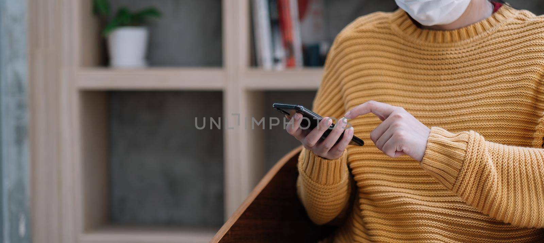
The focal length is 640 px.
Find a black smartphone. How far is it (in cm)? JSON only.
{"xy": [311, 120], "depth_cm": 101.7}
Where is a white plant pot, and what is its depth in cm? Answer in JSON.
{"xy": [128, 47], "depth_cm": 165.4}
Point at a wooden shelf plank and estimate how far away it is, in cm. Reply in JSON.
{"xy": [151, 78], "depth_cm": 156.9}
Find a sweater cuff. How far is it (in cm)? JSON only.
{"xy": [445, 155], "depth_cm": 98.8}
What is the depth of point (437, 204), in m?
1.106
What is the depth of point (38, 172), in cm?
159.7
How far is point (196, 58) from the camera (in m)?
1.820
